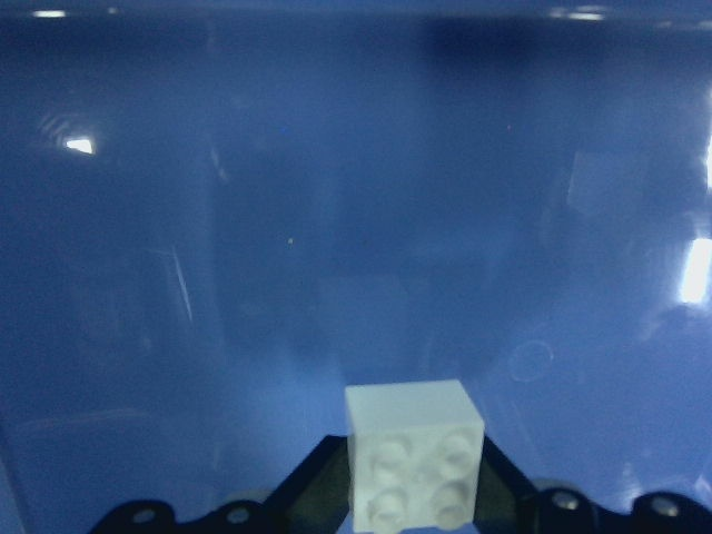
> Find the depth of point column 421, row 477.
It's about 12.5 cm away.
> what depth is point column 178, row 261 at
The depth is 14.7 cm.
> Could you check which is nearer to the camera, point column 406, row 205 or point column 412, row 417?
Point column 412, row 417 sits closer.
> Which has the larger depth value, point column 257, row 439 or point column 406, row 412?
My answer is point column 257, row 439.
